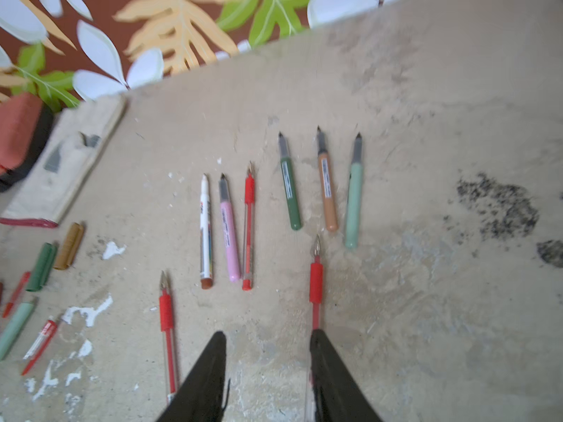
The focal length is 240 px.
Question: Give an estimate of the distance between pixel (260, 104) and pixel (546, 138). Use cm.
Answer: roughly 28.9 centimeters

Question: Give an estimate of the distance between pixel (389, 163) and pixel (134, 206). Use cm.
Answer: roughly 30.3 centimeters

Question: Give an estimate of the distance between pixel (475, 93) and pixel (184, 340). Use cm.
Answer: roughly 36.4 centimeters

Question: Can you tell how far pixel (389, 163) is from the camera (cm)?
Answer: roughly 24.2 centimeters

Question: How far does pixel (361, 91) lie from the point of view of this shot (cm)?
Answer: roughly 29.6 centimeters

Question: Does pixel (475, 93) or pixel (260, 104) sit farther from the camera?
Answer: pixel (260, 104)

